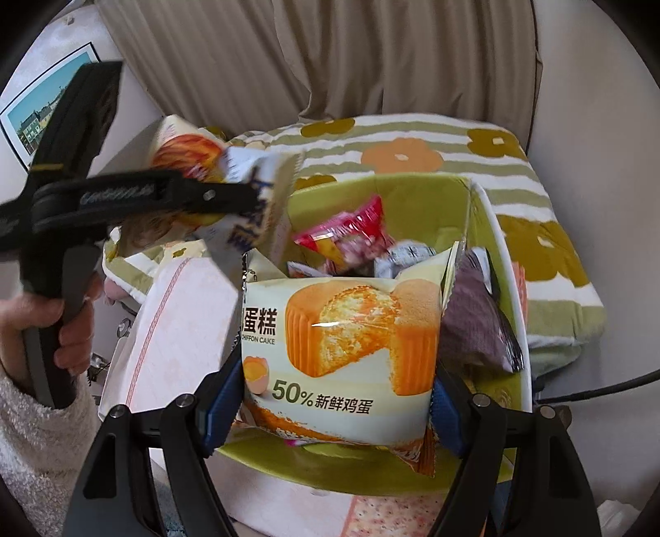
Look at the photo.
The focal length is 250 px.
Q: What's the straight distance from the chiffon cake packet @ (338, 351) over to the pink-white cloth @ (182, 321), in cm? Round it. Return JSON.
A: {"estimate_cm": 44}
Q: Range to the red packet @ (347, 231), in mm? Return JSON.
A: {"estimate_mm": 280}
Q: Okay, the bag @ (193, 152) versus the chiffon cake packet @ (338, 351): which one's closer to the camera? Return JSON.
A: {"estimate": "chiffon cake packet"}
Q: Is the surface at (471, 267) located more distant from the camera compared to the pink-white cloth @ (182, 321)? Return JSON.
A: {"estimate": false}
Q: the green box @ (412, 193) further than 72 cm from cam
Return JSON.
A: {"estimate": false}
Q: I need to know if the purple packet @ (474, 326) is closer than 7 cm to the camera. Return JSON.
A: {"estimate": false}
